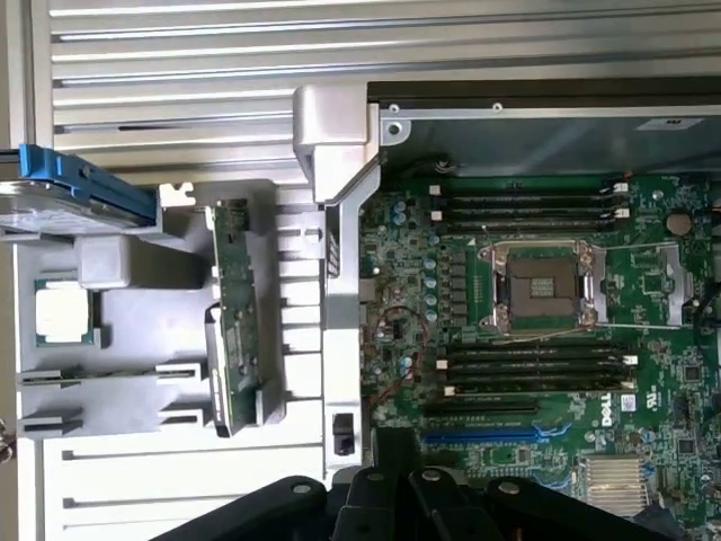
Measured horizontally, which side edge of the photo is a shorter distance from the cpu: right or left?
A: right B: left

B: left

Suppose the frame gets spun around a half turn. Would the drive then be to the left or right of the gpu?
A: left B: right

B: right

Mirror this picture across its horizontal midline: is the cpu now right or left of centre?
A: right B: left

B: left

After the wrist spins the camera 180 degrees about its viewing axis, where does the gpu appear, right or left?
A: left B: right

B: right

